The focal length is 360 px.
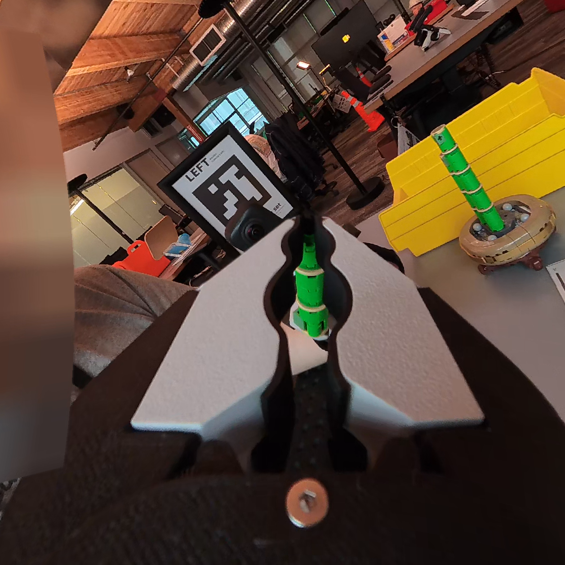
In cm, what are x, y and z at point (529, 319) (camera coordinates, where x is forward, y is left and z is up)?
(34.1, -24.4, -3.5)

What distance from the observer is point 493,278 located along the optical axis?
0.41m

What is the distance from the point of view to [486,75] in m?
3.00

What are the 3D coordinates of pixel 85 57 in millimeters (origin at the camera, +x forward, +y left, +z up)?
(4737, 2556, 2968)

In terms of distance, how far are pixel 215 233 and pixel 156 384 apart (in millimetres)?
924

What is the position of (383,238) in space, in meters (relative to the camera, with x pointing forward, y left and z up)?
(0.692, -0.201, 0.088)

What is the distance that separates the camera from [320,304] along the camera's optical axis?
0.530 ft

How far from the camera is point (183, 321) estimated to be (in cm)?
9.0

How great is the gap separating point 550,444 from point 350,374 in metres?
0.04

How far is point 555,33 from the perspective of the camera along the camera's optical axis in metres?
2.88

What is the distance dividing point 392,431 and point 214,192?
941 millimetres

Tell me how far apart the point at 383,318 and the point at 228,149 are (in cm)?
93.2

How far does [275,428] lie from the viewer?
46.7 centimetres

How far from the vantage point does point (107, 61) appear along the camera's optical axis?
16.299ft

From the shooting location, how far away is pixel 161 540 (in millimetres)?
52

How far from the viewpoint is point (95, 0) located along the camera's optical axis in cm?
260.6
